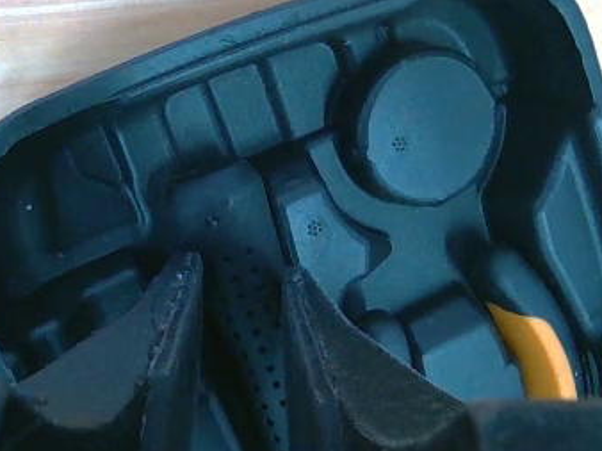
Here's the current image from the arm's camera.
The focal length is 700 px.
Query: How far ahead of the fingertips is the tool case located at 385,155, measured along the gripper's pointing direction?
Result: About 2.5 centimeters
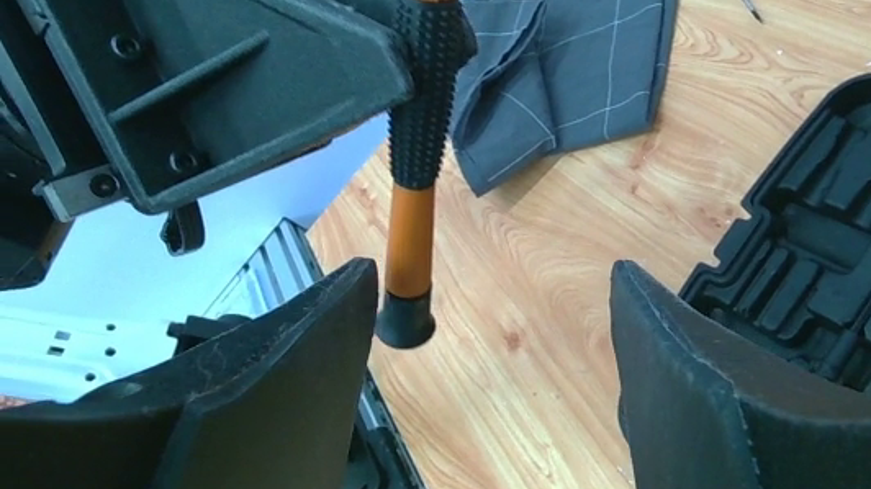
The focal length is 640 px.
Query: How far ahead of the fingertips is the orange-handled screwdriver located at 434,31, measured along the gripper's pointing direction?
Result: About 1.7 centimeters
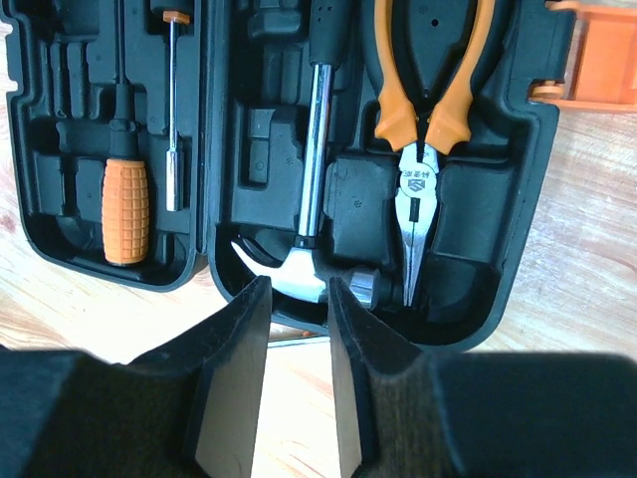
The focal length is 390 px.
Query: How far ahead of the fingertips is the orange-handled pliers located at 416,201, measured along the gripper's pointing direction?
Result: About 4.1 centimeters
